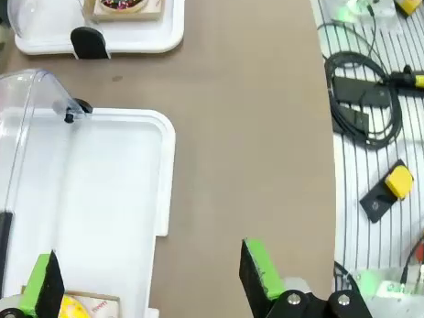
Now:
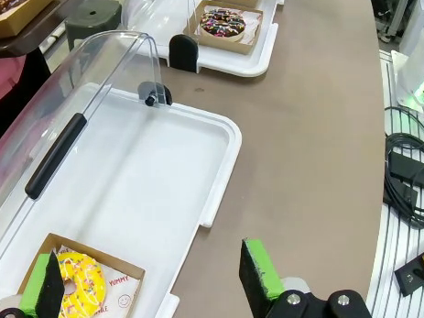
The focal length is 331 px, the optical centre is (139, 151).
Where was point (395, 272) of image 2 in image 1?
[360, 202]
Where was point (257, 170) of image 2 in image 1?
[198, 157]
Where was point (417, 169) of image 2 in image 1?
[364, 89]
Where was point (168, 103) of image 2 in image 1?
[88, 111]
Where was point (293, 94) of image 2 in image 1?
[218, 55]
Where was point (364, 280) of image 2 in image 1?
[329, 240]
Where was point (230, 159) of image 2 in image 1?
[168, 158]
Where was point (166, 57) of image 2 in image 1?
[71, 52]
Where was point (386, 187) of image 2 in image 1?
[336, 118]
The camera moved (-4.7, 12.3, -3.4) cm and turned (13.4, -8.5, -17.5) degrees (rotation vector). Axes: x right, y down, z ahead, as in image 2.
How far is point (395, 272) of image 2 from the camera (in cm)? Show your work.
Same point in image 1: (360, 202)
Lens distortion: too large to triangulate
Estimated depth ≈ 47.4 cm
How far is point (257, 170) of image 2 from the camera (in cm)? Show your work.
Same point in image 1: (198, 157)
Lens distortion: too large to triangulate
Estimated depth ≈ 47.9 cm
